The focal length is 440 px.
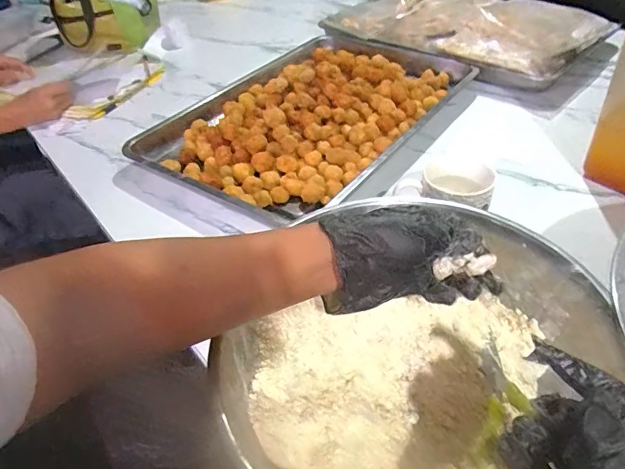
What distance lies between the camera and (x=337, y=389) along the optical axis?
0.376 meters

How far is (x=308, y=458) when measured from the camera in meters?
0.340

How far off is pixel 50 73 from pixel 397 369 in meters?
1.212

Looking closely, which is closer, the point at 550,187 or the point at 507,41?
the point at 550,187

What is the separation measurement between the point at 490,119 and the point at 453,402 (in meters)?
0.592

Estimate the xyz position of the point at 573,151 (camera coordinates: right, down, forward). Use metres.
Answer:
(0.457, -0.144, 0.776)

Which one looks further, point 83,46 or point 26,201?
point 83,46

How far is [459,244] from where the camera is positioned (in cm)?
35.4

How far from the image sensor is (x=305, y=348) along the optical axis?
39.1cm

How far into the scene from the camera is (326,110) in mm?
766

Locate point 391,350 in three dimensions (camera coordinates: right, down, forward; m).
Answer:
(0.072, 0.106, 0.405)

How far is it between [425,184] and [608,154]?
28.0 centimetres

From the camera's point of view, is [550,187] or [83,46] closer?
[550,187]

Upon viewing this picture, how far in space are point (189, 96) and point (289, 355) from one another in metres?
0.766

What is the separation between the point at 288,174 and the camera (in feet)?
2.225

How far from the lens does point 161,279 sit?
0.915 ft

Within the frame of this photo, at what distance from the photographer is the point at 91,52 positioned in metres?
1.205

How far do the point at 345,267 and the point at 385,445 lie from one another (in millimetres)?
163

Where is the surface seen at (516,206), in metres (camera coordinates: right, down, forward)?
(0.287, -0.039, 0.623)

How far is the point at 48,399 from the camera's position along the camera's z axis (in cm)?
26.5

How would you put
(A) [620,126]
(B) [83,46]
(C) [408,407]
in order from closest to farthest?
(C) [408,407], (A) [620,126], (B) [83,46]

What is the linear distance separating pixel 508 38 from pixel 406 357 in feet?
2.551

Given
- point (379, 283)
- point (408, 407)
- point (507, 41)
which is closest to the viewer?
point (379, 283)
